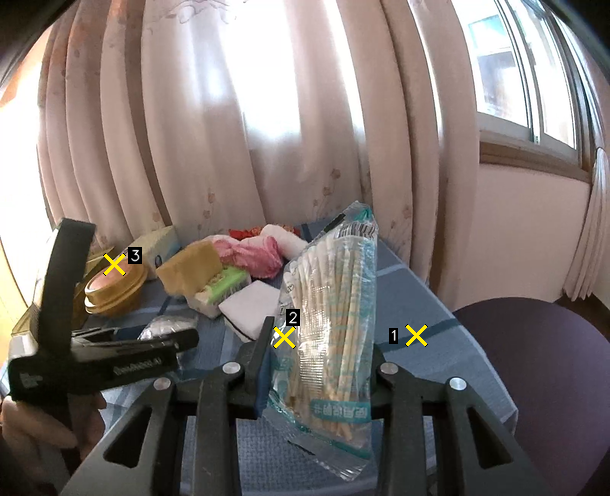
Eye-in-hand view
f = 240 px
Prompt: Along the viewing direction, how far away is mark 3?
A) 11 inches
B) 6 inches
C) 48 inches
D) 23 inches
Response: A

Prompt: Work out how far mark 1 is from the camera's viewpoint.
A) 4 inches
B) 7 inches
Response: B

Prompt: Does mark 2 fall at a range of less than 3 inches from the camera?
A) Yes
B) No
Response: B

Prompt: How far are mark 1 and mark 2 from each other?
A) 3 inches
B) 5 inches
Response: B

